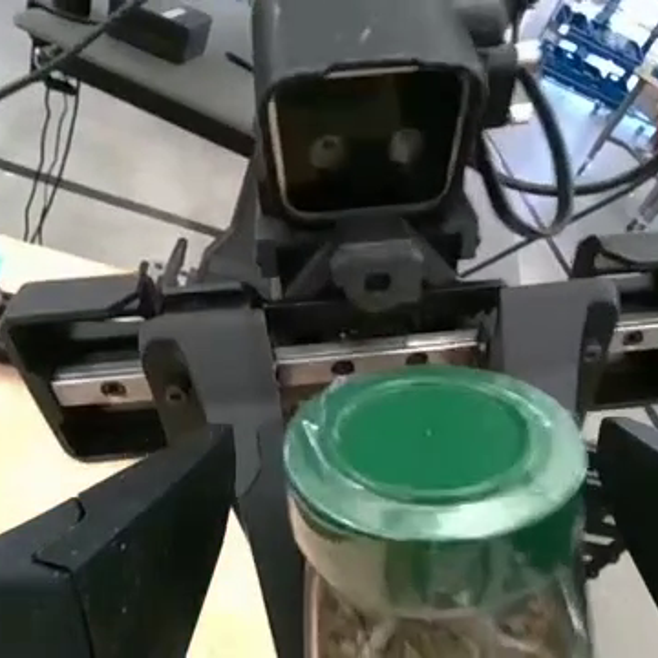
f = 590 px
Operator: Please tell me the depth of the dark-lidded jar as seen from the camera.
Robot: It's 0.082 m away.
